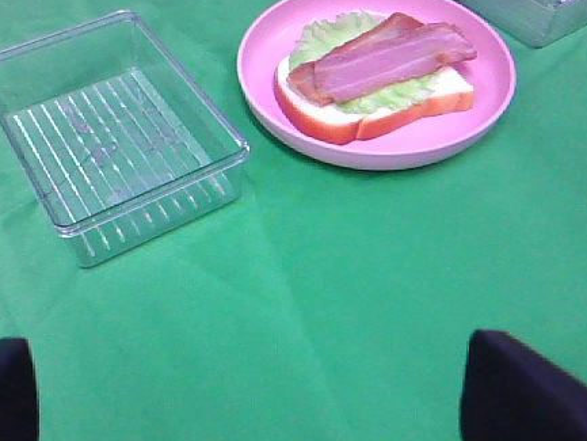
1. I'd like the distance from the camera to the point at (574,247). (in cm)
45.1 cm
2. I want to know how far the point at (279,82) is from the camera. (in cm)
51.2 cm
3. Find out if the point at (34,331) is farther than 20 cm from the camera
yes
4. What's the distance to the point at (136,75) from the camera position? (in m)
0.545 m
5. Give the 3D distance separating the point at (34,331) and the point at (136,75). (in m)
0.240 m
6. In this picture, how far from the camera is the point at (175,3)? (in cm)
61.6 cm
